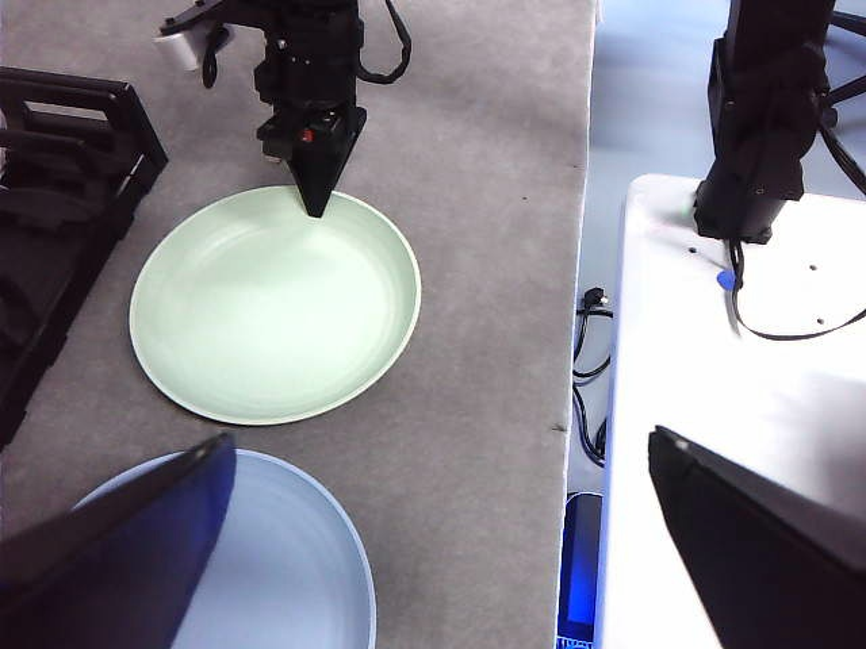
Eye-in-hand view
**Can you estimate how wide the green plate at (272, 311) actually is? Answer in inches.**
7.9in

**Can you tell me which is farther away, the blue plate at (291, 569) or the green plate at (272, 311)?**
The green plate

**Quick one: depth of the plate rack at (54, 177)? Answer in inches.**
19.0in

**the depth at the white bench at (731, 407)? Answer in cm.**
42.2cm

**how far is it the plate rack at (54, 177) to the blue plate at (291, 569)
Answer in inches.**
14.2in

